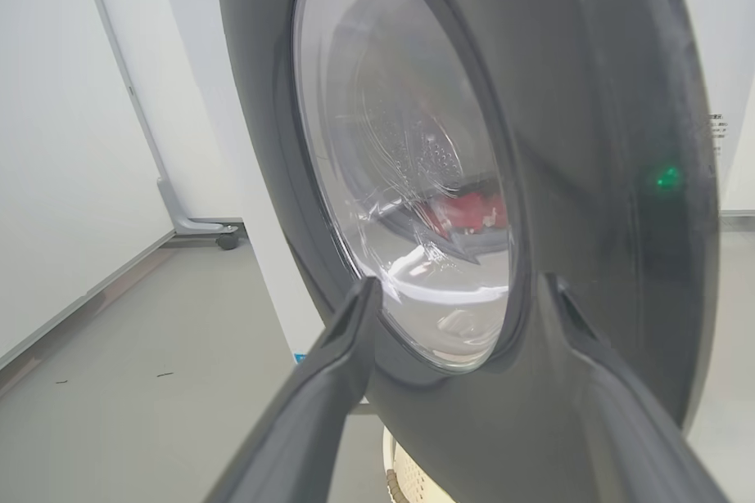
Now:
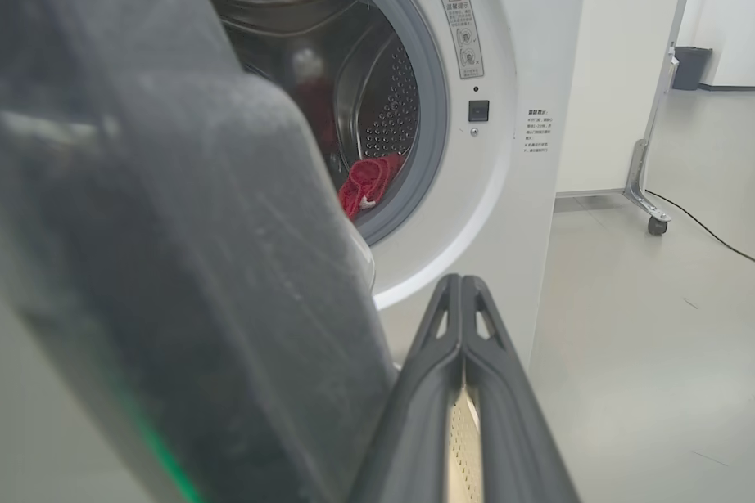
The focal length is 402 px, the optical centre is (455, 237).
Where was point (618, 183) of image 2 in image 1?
out of view
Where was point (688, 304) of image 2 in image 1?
out of view
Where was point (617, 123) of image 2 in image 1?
out of view
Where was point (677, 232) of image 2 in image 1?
out of view
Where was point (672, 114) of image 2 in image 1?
out of view
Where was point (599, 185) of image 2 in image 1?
out of view
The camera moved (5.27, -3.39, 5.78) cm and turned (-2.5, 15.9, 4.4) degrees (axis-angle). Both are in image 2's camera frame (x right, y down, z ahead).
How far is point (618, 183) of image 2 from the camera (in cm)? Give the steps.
In image 1: out of view, so can't triangulate
Depth by eye ≈ 119.5 cm
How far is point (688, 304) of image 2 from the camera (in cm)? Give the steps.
In image 1: out of view, so can't triangulate
Depth by eye ≈ 83.1 cm
